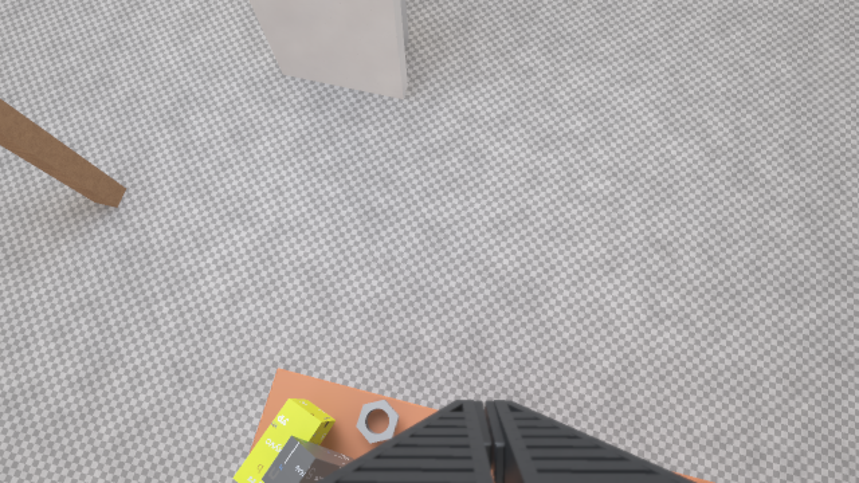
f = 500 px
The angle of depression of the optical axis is 72 degrees.
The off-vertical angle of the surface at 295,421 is 90 degrees.
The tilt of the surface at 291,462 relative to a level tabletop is 27 degrees.
